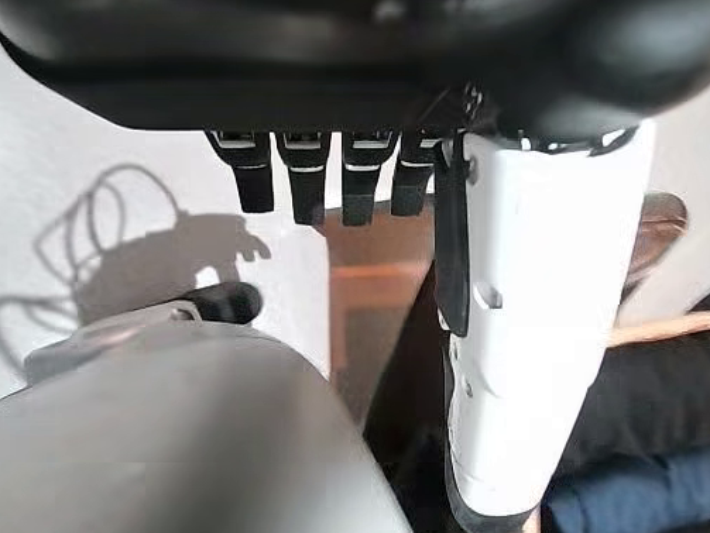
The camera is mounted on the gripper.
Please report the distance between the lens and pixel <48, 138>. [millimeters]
Close to 539 mm.

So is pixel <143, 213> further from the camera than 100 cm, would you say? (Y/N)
N

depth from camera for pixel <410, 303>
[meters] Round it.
Approximately 0.70 m.

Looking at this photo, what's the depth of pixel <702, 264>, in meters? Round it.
Looks like 1.02 m.

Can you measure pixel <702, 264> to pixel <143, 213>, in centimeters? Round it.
Roughly 111 cm.

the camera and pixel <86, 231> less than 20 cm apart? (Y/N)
N

